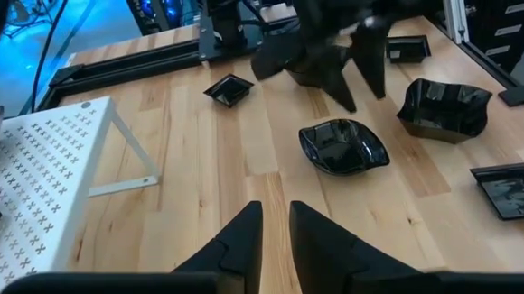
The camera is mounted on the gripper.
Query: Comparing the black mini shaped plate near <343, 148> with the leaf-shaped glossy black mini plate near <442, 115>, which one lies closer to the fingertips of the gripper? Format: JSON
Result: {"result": "black mini shaped plate"}
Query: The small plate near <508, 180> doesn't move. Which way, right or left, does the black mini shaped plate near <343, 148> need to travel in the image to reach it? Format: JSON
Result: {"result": "right"}
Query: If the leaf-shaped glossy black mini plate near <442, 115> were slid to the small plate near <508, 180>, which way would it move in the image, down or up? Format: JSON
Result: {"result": "down"}
